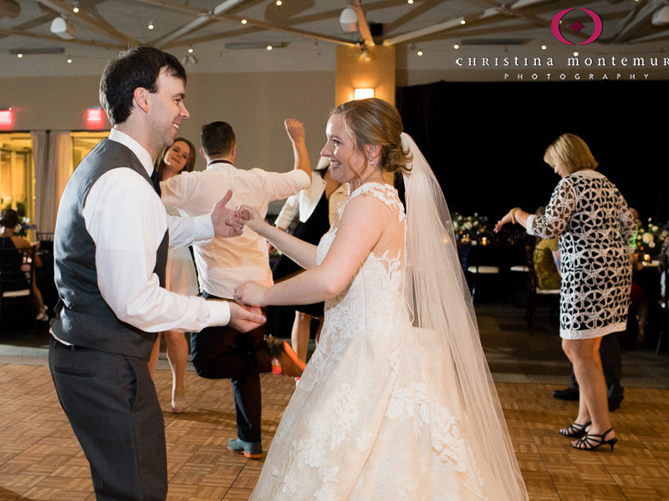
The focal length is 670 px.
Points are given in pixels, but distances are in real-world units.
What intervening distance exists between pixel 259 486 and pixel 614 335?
3.13 m

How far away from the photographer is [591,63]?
1121 centimetres

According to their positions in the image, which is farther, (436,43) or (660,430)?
(436,43)

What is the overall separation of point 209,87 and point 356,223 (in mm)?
10587

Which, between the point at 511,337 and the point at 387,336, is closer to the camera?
the point at 387,336

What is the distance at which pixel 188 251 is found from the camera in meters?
4.02

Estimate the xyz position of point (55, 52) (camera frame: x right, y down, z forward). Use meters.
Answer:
(-5.02, -3.57, 12.10)

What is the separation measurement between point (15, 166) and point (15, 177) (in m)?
0.24

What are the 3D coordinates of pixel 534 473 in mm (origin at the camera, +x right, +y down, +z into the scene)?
(969, 1082, 3253)

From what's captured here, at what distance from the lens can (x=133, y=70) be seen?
5.62 ft

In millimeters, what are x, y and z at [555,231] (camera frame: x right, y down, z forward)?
(1161, -99, 3530)

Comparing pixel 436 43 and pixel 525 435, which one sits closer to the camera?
pixel 525 435

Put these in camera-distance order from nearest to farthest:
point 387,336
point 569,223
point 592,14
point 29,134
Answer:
point 387,336 → point 569,223 → point 592,14 → point 29,134

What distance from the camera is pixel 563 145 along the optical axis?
3.60m

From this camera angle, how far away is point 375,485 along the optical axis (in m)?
1.89

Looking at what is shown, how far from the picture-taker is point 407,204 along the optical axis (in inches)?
92.6

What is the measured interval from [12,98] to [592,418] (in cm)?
1197

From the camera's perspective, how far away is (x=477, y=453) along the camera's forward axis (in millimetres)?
2031

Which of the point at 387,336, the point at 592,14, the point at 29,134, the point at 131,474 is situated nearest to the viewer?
the point at 131,474

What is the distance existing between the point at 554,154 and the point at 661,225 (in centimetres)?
791

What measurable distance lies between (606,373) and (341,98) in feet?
26.9

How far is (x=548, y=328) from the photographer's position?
7.55 metres

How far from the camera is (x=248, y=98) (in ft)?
39.1
